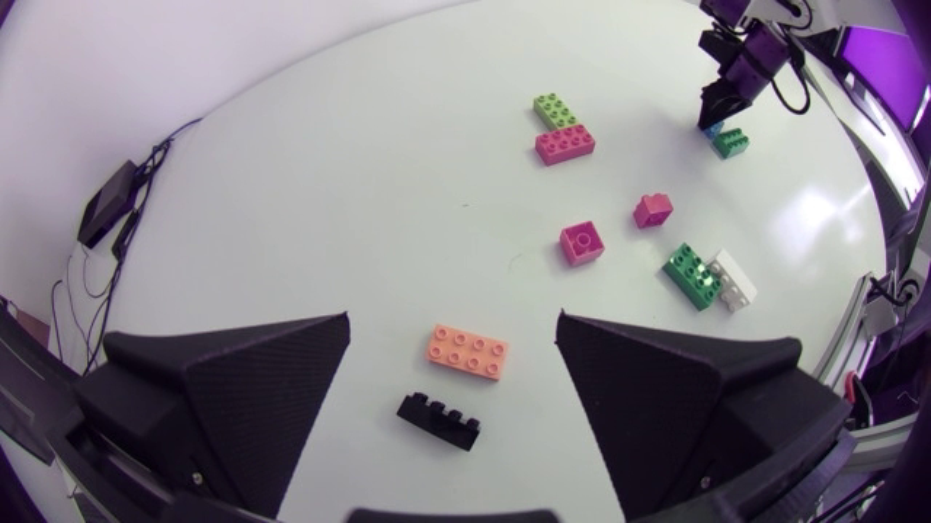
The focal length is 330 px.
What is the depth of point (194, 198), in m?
0.419
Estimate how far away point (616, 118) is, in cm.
37.4
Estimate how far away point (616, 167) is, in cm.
33.9
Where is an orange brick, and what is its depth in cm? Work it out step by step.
Pixel: (473, 353)
Edges: (430, 342), (503, 362)
Apparent size = √((503 - 430)² + (362 - 342)²) = 76 px
True size ≈ 6.1 cm
Distance = focal length × true size / apparent size = 330 × 6.1 / 76 = 26.5 cm
